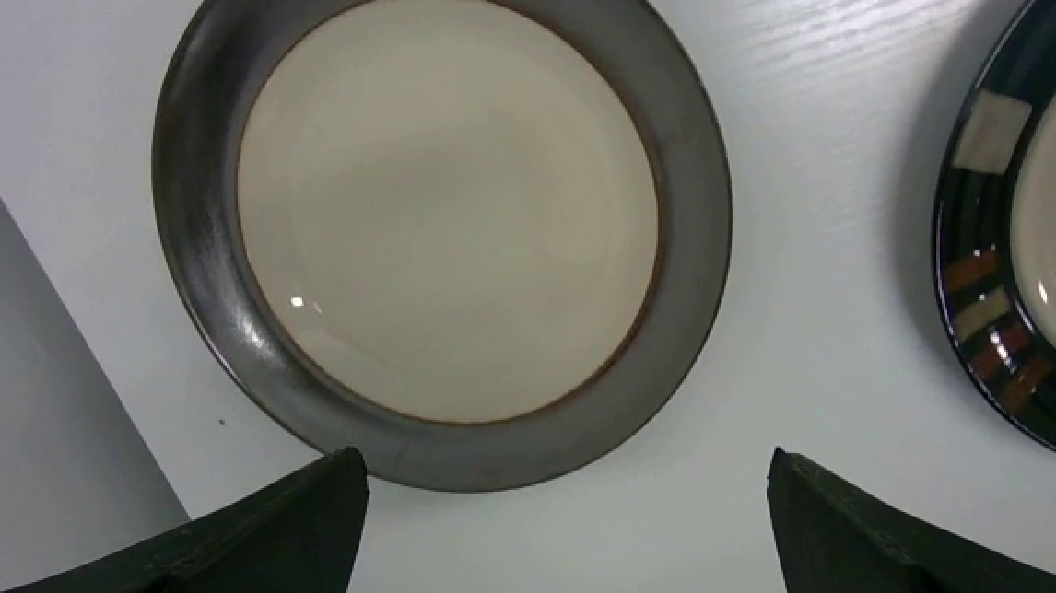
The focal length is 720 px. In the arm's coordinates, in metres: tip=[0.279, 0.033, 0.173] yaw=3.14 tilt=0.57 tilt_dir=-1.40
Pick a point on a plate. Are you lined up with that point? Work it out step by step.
Plate: pixel (439, 168)
Going straight down, the gripper lands at: (619, 306)
Error right in the image ≈ -0.074 m
Error up in the image ≈ 0.055 m
Image right, in the arm's axes = (cos(yaw), sin(yaw)) = (cos(3.14), sin(3.14)) = (-1.000, 0.002)
Image up, in the arm's axes = (-sin(yaw), cos(yaw)) = (-0.002, -1.000)
Move = error right · image right + error up · image up = -0.074 · (-1.000, 0.002) + 0.055 · (-0.002, -1.000) = (0.074, -0.055) m
Goal = tip + move = (0.279, 0.033) + (0.074, -0.055) = (0.353, -0.022) m
Distance to move = √(0.074² + (-0.055)²) = 0.092 m
Lined up (within 0.02 m)? 0.092 ≥ 0.02, so no
